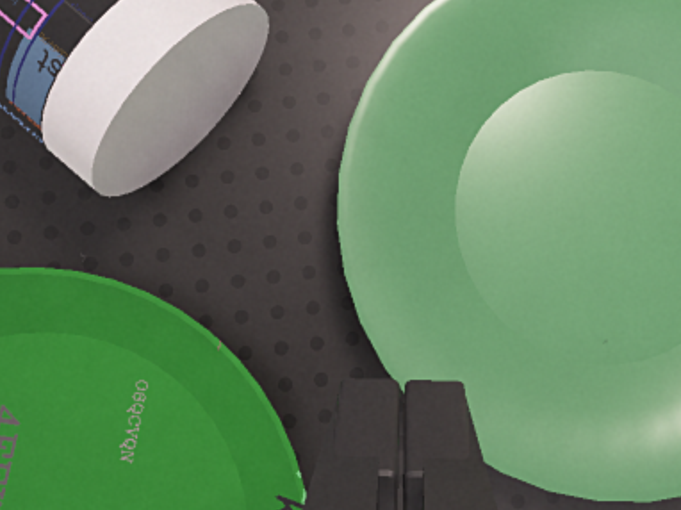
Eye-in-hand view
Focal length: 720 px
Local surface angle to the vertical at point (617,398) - 62 deg
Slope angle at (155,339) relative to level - 35 deg
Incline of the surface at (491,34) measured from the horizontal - 20 deg
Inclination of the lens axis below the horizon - 86 deg
